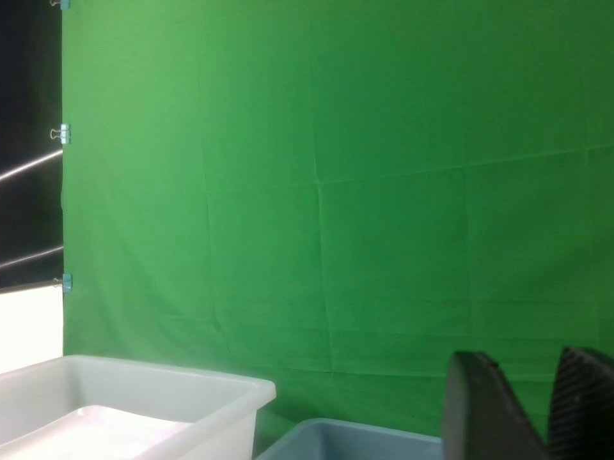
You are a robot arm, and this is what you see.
In terms of depth, which comes first from the camera: pixel [159, 122] or pixel [446, 242]? Use a full sentence. -> Looking at pixel [159, 122] and pixel [446, 242], the camera sits closer to pixel [446, 242].
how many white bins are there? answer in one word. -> one
What distance is pixel [8, 401] from the camera at? Answer in cm. Tell me briefly. -> Pixel [8, 401] sits 83.2 cm from the camera.
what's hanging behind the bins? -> a green cloth
Tell me the distance from the viewpoint to the green backdrop at [375, 192]. Answer in cm. Use a full sentence. -> Measured from the camera, the green backdrop at [375, 192] is 74.1 cm away.
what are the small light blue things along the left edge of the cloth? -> binder clips
Work out whether pixel [68, 287] or pixel [409, 439] is the more distant one. Use a full sentence. -> Between pixel [68, 287] and pixel [409, 439], the more distant from the lens is pixel [68, 287].
